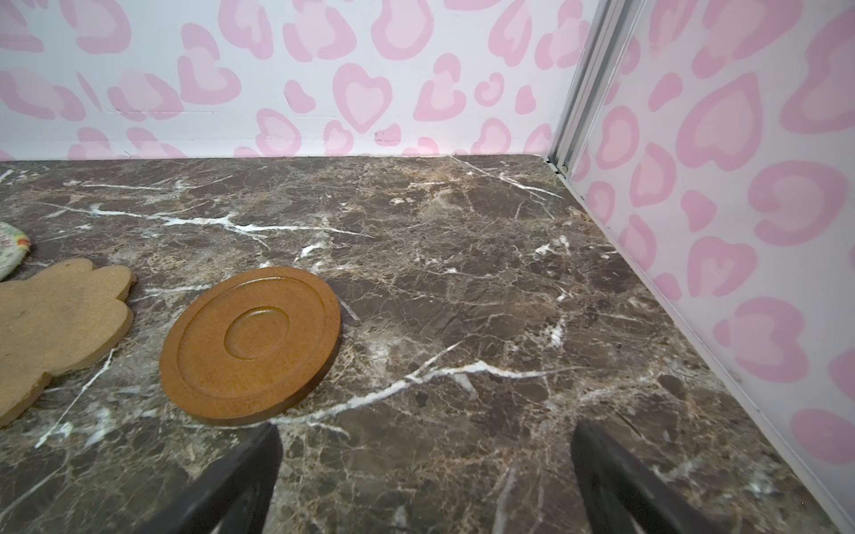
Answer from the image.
Is the separation between the tan paw coaster at 78,332 and the tool tip below 100mm? -> No
